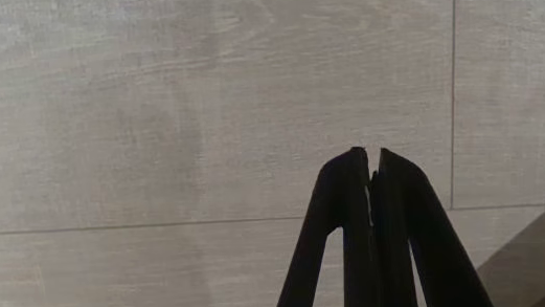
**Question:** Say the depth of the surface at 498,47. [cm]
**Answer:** 43.8 centimeters

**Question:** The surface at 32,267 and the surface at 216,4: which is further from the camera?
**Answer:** the surface at 32,267

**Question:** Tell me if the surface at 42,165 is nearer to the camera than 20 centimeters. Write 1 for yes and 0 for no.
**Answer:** 0

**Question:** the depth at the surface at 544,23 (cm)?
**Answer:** 43.1 centimeters

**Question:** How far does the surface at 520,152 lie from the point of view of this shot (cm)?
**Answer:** 46.0 centimeters

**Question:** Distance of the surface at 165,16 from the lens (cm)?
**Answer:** 44.8 centimeters

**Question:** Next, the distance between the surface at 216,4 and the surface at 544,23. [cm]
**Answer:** 20.9 centimeters

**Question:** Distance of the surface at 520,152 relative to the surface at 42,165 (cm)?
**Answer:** 33.2 centimeters

